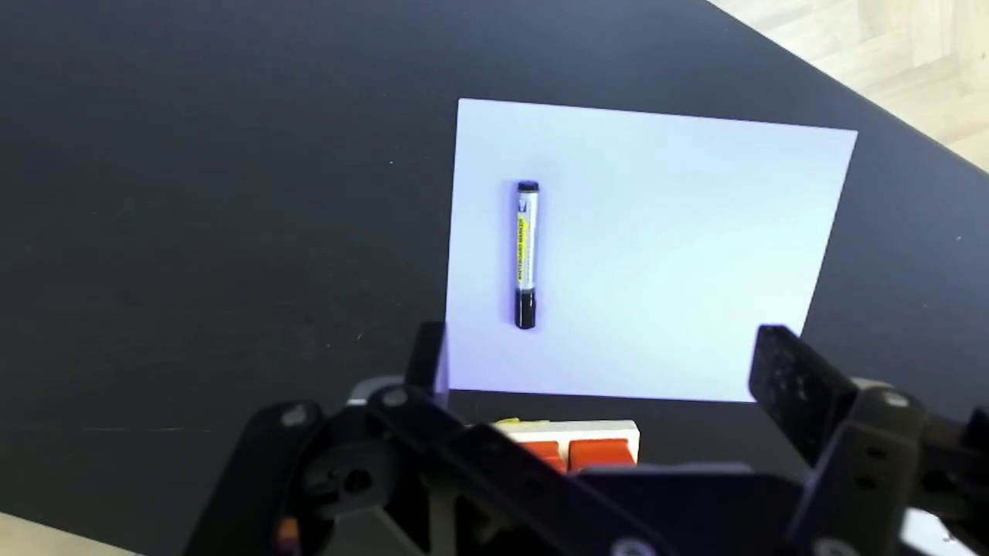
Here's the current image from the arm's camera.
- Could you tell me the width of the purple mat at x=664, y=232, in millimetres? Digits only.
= 329
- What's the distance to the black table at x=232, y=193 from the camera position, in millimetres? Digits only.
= 456
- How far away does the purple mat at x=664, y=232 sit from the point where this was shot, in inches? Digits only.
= 19.1
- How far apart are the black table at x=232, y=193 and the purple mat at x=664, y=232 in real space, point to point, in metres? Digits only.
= 0.359
